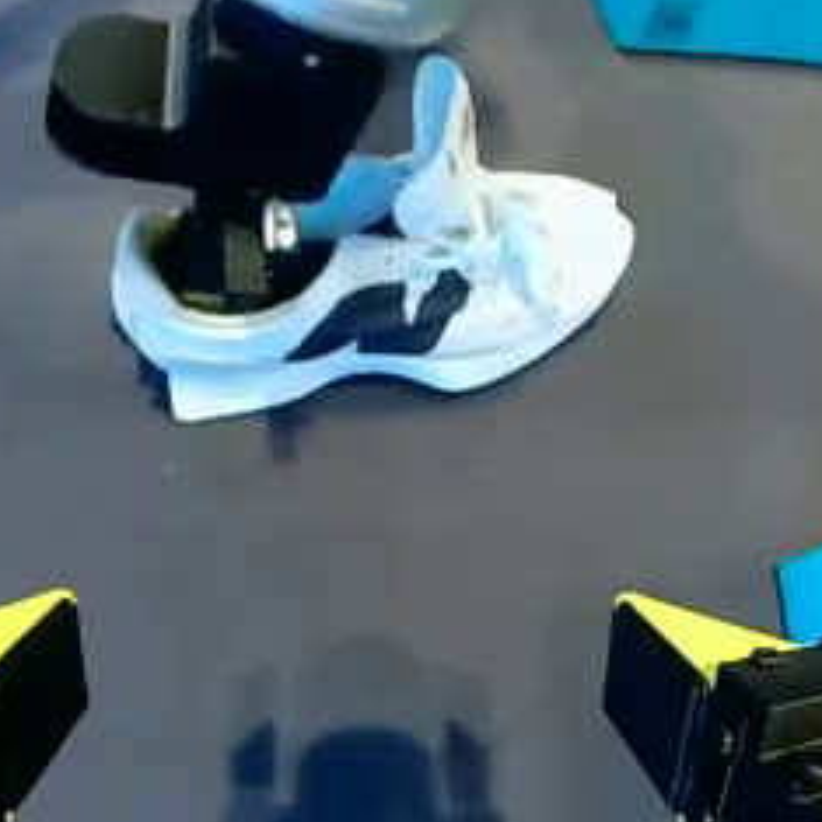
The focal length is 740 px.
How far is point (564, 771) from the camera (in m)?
0.323
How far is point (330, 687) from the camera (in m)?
0.348
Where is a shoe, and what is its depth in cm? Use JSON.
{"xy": [498, 264], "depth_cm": 37.5}
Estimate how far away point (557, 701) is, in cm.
34.0
